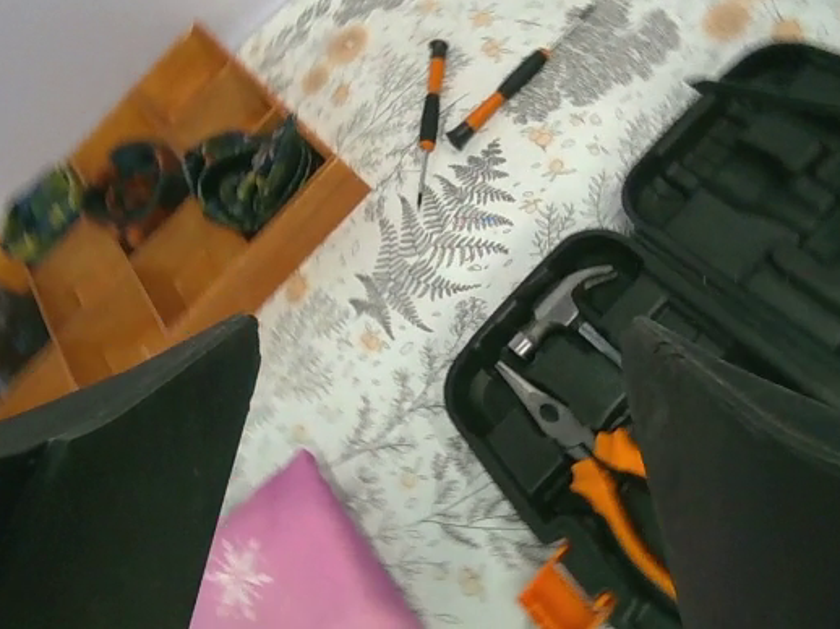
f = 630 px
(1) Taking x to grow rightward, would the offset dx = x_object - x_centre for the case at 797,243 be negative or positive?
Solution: positive
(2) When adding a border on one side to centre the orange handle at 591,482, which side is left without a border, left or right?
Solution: left
